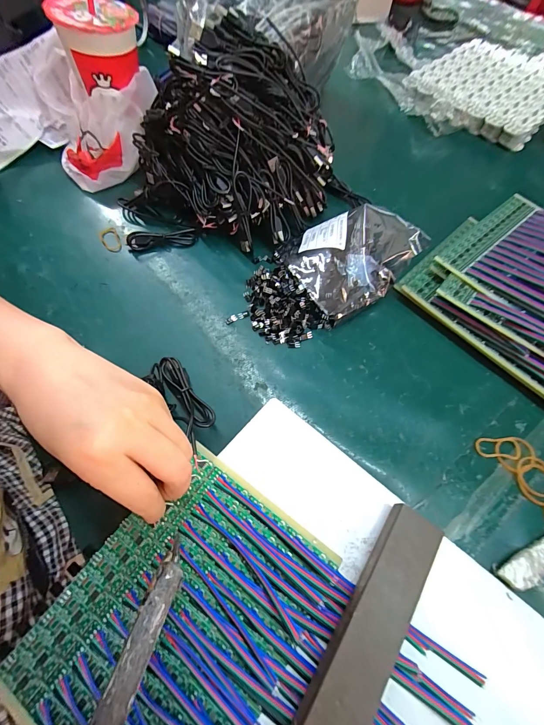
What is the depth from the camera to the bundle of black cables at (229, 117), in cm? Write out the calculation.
Edges: (122, 202), (365, 202)
Actual size across the line of sight ≈ 27.6 cm
Size in the image = 365 − 122 = 243 px
Focal length ≈ 310 px
Depth = focal length × actual size ÷ size in the image = 310 × 27.6 ÷ 243 = 35.2 cm
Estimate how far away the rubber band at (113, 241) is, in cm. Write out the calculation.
Edges: (105, 229), (117, 252)
Actual size across the line of sight ≈ 3.2 cm
Size in the image = √((117 − 105)² + (252 − 229)²) = 26 px
Depth = focal length × actual size ÷ size in the image = 310 × 3.2 ÷ 26 = 38.2 cm
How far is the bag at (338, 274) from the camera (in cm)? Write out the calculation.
Edges: (227, 323), (405, 220)
Actual size across the line of sight ≈ 21.4 cm
Size in the image = √((405 − 227)² + (323 − 220)²) = 206 px
Depth = focal length × actual size ÷ size in the image = 310 × 21.4 ÷ 206 = 32.2 cm
